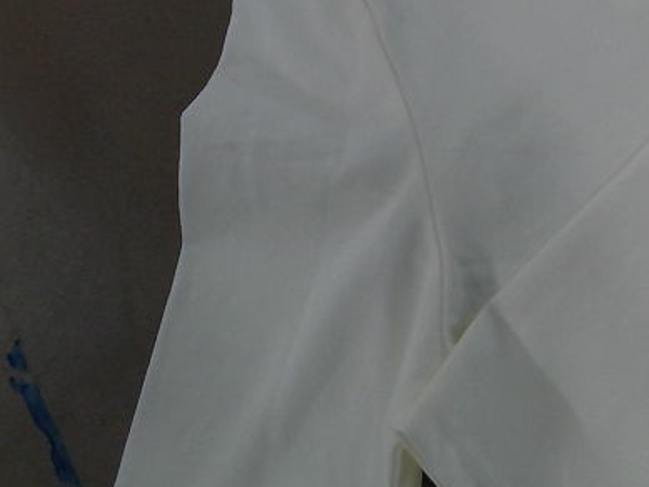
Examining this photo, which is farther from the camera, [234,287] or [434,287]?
[234,287]

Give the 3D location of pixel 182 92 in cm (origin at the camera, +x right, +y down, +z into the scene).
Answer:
(-6.0, -6.4, 33.8)

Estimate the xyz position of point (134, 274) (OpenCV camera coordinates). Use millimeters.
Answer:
(-82, 14, 341)

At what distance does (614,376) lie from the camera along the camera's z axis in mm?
249

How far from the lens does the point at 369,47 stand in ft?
0.98

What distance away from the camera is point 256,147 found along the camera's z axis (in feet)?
1.04

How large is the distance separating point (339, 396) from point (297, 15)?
15.2 cm

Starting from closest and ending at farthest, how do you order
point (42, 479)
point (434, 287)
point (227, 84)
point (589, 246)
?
point (589, 246) → point (434, 287) → point (227, 84) → point (42, 479)

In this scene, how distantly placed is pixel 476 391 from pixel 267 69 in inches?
6.04

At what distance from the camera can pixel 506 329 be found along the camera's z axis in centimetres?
26.5

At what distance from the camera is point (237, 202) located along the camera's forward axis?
0.32m

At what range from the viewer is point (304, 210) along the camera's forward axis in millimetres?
306

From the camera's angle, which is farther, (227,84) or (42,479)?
(42,479)

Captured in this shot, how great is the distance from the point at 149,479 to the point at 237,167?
13.7cm

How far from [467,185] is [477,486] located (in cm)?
10.7

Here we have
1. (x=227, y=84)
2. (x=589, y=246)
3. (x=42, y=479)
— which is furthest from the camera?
(x=42, y=479)

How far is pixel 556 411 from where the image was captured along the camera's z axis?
256 mm

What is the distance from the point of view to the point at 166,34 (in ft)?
1.13

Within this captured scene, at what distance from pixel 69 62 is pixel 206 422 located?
0.18 metres

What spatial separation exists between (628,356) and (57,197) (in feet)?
0.84

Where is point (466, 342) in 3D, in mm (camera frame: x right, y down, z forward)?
(50, 35, 271)

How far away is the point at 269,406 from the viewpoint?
0.999 ft

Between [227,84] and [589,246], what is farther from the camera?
[227,84]
